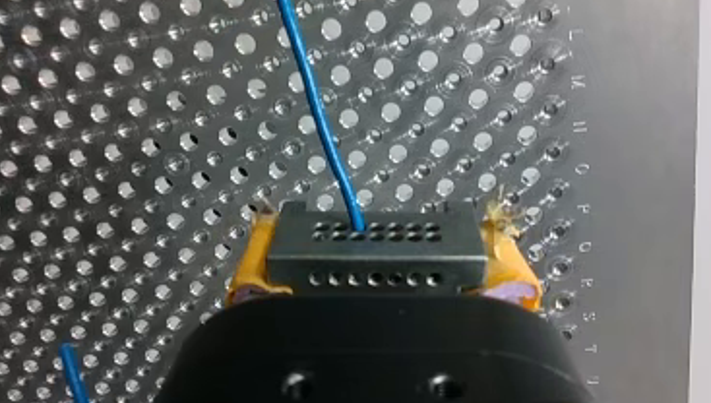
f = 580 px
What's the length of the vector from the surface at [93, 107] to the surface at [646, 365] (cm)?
31 cm
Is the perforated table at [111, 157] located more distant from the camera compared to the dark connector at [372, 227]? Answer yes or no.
yes
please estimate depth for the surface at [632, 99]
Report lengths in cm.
25 cm
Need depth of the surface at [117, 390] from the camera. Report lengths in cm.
36 cm
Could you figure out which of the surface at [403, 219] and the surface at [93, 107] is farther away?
the surface at [93, 107]
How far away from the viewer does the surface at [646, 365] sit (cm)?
30 cm
